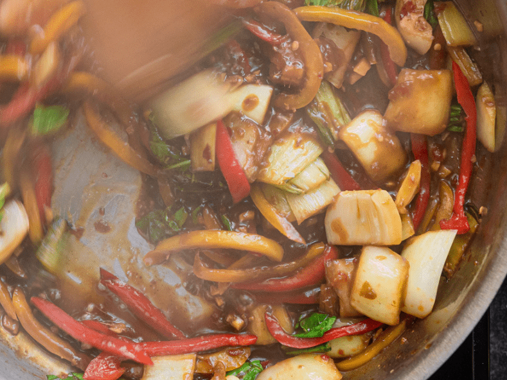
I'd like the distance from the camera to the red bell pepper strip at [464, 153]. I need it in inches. 12.1in
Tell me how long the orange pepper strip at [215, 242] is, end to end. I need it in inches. 2.4in
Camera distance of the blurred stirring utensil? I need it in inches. 12.2in
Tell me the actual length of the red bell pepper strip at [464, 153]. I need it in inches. 2.9in
